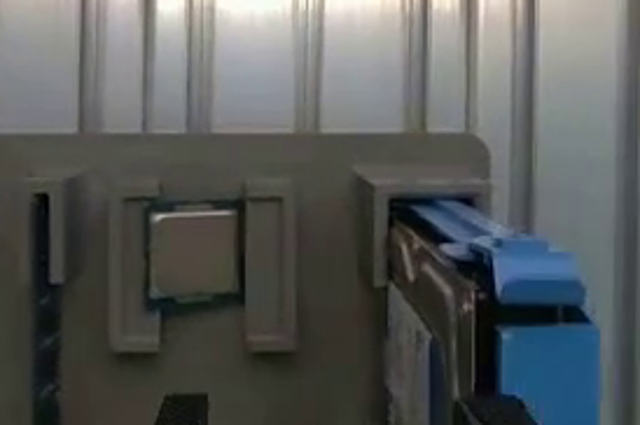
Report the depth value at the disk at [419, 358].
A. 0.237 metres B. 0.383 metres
A
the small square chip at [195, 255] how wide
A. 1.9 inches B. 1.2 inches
B
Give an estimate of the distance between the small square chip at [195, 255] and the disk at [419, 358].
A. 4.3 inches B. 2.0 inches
A
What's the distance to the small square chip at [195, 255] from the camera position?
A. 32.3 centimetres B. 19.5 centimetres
A
